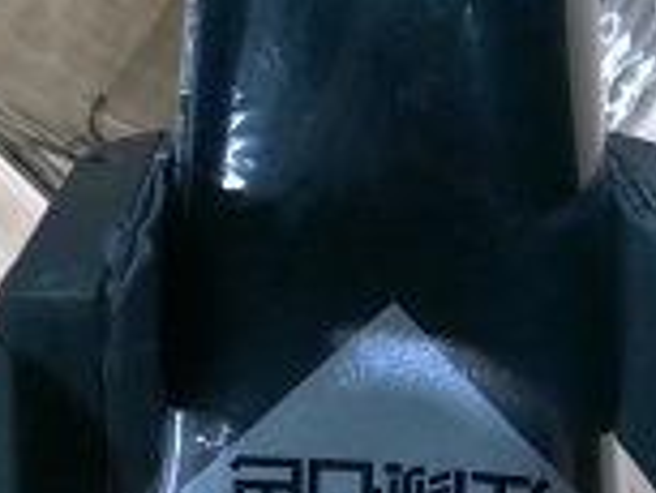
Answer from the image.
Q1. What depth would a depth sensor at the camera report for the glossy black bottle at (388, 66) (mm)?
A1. ~83 millimetres.

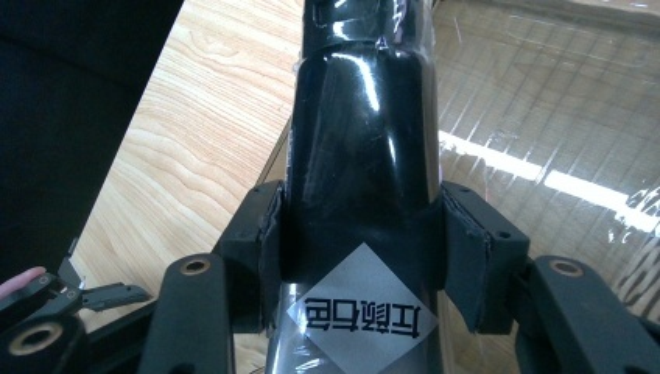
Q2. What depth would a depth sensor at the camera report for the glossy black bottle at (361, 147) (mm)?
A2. ~83 millimetres.

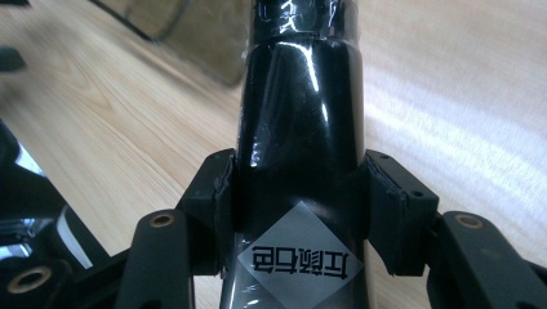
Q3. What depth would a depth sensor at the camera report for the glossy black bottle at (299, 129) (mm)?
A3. ~84 millimetres.

